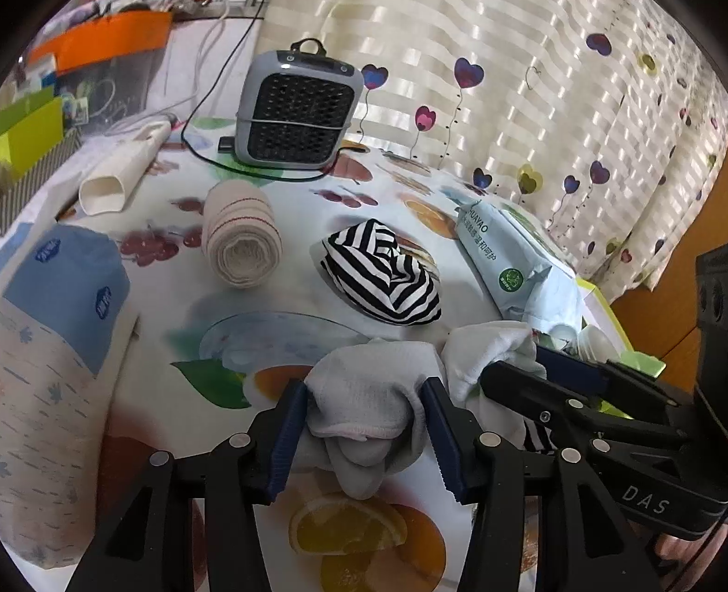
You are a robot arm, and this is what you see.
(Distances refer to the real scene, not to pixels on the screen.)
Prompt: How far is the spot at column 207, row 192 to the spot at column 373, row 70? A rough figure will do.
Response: A straight line from the spot at column 207, row 192 to the spot at column 373, row 70 would be 34 cm long.

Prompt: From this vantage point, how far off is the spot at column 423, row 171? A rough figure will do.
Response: The estimated depth of the spot at column 423, row 171 from the camera is 45 cm.

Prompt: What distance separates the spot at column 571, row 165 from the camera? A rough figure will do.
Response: The camera's distance to the spot at column 571, row 165 comes out to 47 cm.

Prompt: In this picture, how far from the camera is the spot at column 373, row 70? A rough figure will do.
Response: From the viewpoint of this photo, the spot at column 373, row 70 is 35 cm away.

